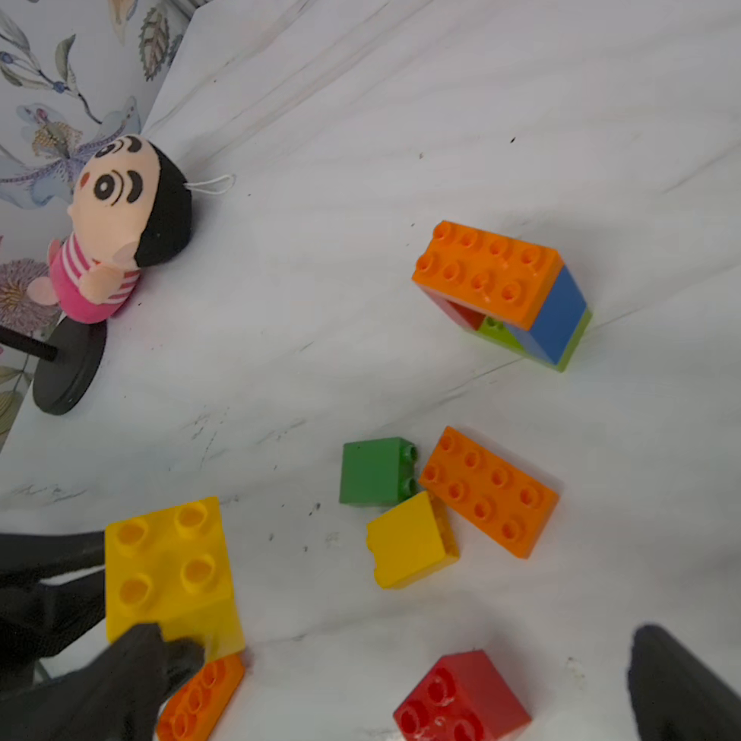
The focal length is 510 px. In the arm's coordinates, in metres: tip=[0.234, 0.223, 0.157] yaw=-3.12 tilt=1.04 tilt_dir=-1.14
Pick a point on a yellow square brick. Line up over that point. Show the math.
Yellow square brick: pixel (166, 555)
Going straight down, the gripper lands at: (599, 650)
Gap right in the image: about -0.064 m
Gap up in the image: about 0.021 m
Image right, in the arm's axes = (cos(yaw), sin(yaw)) = (cos(-3.12), sin(-3.12)) = (-1.000, -0.022)
Image up, in the arm's axes = (-sin(yaw), cos(yaw)) = (0.022, -1.000)
Move = gap right * image right + gap up * image up = -0.064 * (-1.000, -0.022) + 0.021 * (0.022, -1.000) = (0.064, -0.020) m
New position = tip + move = (0.234, 0.223) + (0.064, -0.020) = (0.298, 0.203) m
Length of the move = sqrt(0.064^2 + (-0.020)^2) = 0.067 m
Lined up before moving (within 0.02 m)? 0.067 >= 0.02, so no
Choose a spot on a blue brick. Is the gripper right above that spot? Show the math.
Blue brick: pixel (546, 340)
Going straight down, the gripper lands at: (599, 650)
Gap right in the image: about 0.005 m (measured in the arm's xy plane; from this camera angle, the point appears left of the landing spot)
Gap up in the image: about 0.113 m
Image right, in the arm's axes = (cos(yaw), sin(yaw)) = (cos(-3.12), sin(-3.12)) = (-1.000, -0.022)
Image up, in the arm's axes = (-sin(yaw), cos(yaw)) = (0.022, -1.000)
Move = gap right * image right + gap up * image up = 0.005 * (-1.000, -0.022) + 0.113 * (0.022, -1.000) = (-0.003, -0.113) m
New position = tip + move = (0.234, 0.223) + (-0.003, -0.113) = (0.231, 0.110) m
Length of the move = sqrt((-0.003)^2 + (-0.113)^2) = 0.113 m
Lined up (within 0.02 m)? 0.113 >= 0.02, so no
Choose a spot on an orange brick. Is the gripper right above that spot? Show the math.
Orange brick: pixel (470, 479)
Going straight down, the gripper lands at: (599, 650)
Gap right in the image: about -0.046 m
Gap up in the image: about 0.068 m
Image right, in the arm's axes = (cos(yaw), sin(yaw)) = (cos(-3.12), sin(-3.12)) = (-1.000, -0.022)
Image up, in the arm's axes = (-sin(yaw), cos(yaw)) = (0.022, -1.000)
Move = gap right * image right + gap up * image up = -0.046 * (-1.000, -0.022) + 0.068 * (0.022, -1.000) = (0.047, -0.067) m
New position = tip + move = (0.234, 0.223) + (0.047, -0.067) = (0.281, 0.156) m
Length of the move = sqrt(0.047^2 + (-0.067)^2) = 0.082 m
Lined up (within 0.02 m)? 0.082 >= 0.02, so no
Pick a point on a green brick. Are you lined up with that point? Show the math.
Green brick: pixel (378, 463)
Going straight down, the gripper lands at: (599, 650)
Gap right in the image: about -0.095 m
Gap up in the image: about 0.082 m
Image right, in the arm's axes = (cos(yaw), sin(yaw)) = (cos(-3.12), sin(-3.12)) = (-1.000, -0.022)
Image up, in the arm's axes = (-sin(yaw), cos(yaw)) = (0.022, -1.000)
Move = gap right * image right + gap up * image up = -0.095 * (-1.000, -0.022) + 0.082 * (0.022, -1.000) = (0.097, -0.080) m
New position = tip + move = (0.234, 0.223) + (0.097, -0.080) = (0.331, 0.143) m
Length of the move = sqrt(0.097^2 + (-0.080)^2) = 0.126 m
Lined up (within 0.02 m)? 0.126 >= 0.02, so no
